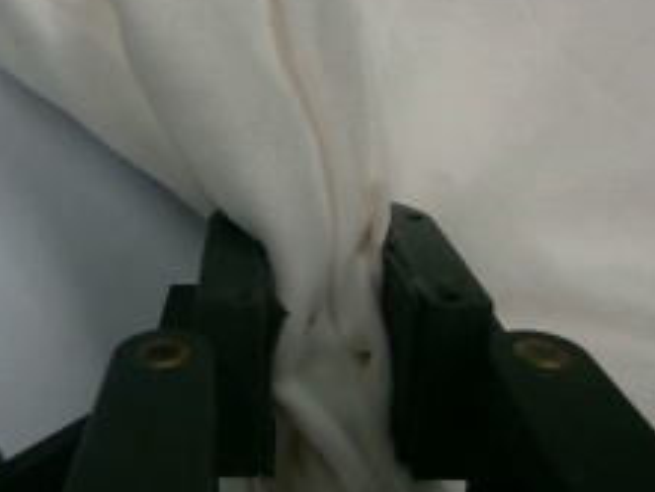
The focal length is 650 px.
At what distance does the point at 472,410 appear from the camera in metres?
0.077

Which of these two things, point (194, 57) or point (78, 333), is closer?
point (194, 57)

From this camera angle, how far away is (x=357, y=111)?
8.8cm

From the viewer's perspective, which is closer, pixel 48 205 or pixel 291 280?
pixel 291 280

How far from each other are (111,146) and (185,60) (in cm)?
3.3

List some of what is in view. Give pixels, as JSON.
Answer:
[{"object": "fabric", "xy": [558, 84]}]

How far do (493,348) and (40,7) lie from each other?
72mm

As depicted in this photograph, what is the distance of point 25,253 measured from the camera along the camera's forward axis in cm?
10.3

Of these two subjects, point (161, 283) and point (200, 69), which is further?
point (161, 283)

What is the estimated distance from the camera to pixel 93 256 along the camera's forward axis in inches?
4.21

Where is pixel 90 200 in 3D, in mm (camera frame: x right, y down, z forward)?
(-42, -8, 109)

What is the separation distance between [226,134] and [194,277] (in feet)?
0.134

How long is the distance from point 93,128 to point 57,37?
1.3cm

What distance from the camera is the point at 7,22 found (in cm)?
8.4

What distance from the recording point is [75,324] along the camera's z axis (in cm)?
10.2

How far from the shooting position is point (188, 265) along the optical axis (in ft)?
0.370

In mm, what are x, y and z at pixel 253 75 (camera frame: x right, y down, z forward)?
(-9, -22, 80)

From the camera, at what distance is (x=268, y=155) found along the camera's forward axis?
0.079 m
